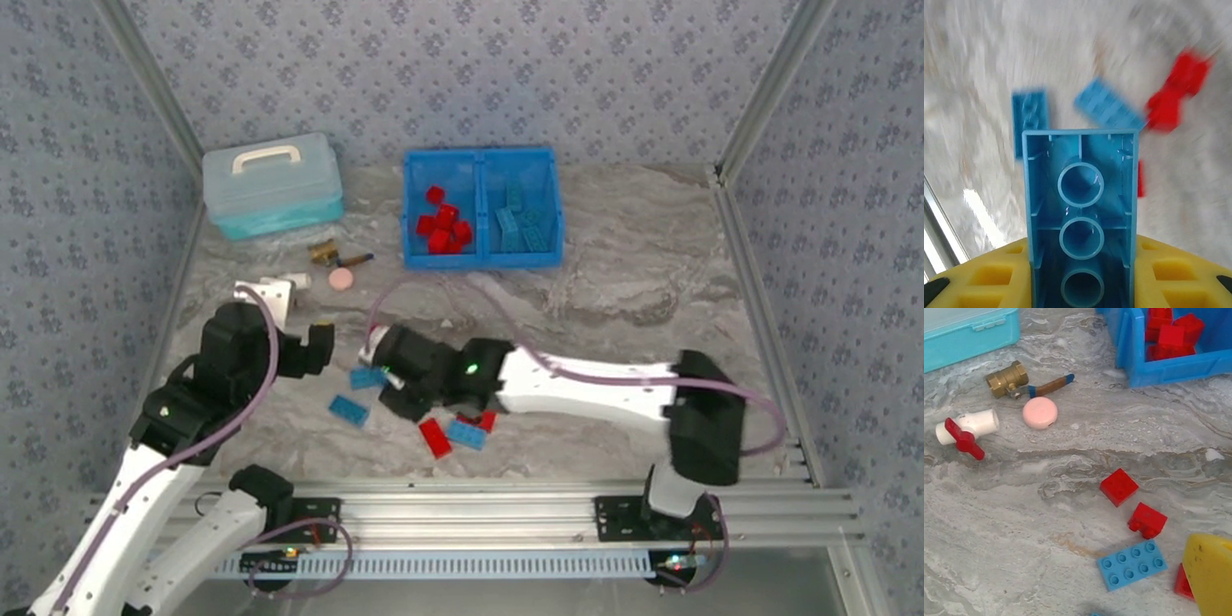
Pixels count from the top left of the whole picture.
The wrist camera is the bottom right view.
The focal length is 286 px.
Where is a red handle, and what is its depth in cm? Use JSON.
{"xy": [964, 443], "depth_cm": 35.1}
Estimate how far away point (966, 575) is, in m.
0.315
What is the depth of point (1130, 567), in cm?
28.7
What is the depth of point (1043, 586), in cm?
30.2
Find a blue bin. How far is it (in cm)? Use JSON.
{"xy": [1128, 340], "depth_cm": 38.1}
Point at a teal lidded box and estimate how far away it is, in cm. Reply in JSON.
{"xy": [925, 311], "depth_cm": 38.9}
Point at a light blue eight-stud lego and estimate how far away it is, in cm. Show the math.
Pixel: (1131, 564)
Endpoints: (1102, 576), (1160, 553)
Size in pixels = sqrt((1160 - 1102)**2 + (576 - 553)**2) = 62 px
True size ~ 6.5 cm
Distance = focal length * true size / size in pixels = 286 * 6.5 / 62 = 30.0 cm
